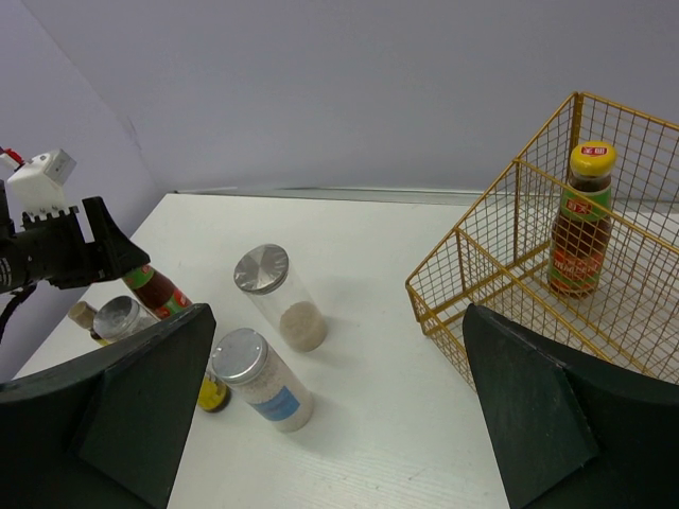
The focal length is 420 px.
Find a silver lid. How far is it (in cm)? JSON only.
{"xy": [260, 273], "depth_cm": 47.8}
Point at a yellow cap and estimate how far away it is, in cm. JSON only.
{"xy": [592, 158], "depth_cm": 33.6}
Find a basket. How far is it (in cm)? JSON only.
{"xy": [491, 260], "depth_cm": 38.5}
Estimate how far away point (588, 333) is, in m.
0.462
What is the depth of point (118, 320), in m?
0.505
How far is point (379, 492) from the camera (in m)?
0.428
